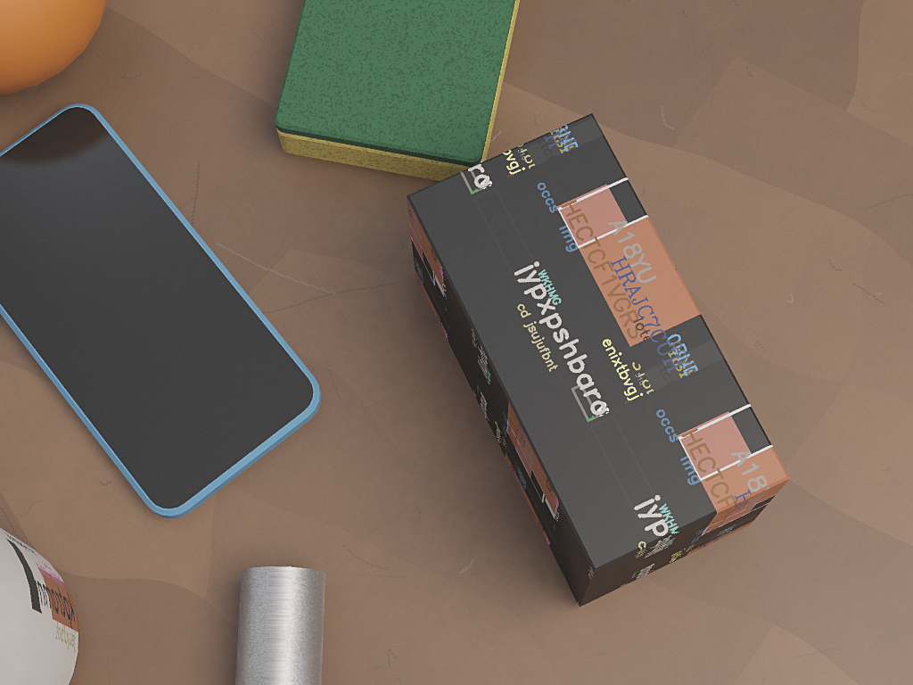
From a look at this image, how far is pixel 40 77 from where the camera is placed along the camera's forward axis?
57.0 cm

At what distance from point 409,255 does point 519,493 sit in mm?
92

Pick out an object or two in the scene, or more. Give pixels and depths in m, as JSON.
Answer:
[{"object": "phone", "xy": [139, 317], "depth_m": 0.569}]

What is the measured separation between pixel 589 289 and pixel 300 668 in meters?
0.147

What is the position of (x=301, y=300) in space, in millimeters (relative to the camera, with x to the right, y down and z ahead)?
(-53, -15, 579)

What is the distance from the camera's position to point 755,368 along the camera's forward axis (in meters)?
0.569

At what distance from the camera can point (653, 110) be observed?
1.958ft

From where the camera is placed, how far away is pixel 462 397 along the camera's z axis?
568 millimetres

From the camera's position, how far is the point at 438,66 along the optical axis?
57.5cm

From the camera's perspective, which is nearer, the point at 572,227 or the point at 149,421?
the point at 572,227

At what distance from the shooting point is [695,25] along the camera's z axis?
0.606m

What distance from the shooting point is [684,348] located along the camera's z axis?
0.492m

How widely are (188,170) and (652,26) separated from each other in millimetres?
174

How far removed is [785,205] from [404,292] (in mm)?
136

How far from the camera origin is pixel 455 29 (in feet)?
1.899

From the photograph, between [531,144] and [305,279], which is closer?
[531,144]

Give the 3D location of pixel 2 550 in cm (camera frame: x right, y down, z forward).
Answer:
(-12.7, 5.8, 47.1)

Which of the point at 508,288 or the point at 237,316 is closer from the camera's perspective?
the point at 508,288
